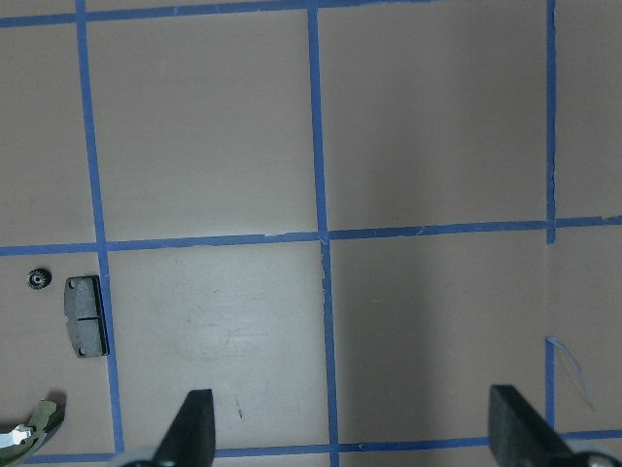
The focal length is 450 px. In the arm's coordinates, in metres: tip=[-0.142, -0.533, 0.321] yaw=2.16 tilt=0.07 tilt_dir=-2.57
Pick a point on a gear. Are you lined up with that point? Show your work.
Gear: pixel (40, 277)
Where the gripper would land: (327, 274)
Error right in the image: about -0.310 m
Error up in the image: about 0.005 m
Image right, in the arm's axes = (cos(yaw), sin(yaw)) = (cos(2.16), sin(2.16)) = (-0.556, 0.831)
Image up, in the arm's axes = (-sin(yaw), cos(yaw)) = (-0.831, -0.556)
Move = error right * image right + error up * image up = -0.310 * (-0.556, 0.831) + 0.005 * (-0.831, -0.556) = (0.168, -0.260) m
New position = tip + move = (-0.142, -0.533) + (0.168, -0.260) = (0.026, -0.793) m
Distance to move = sqrt(0.168^2 + (-0.260)^2) = 0.310 m
Lined up (within 0.02 m)? 0.310 >= 0.02, so no
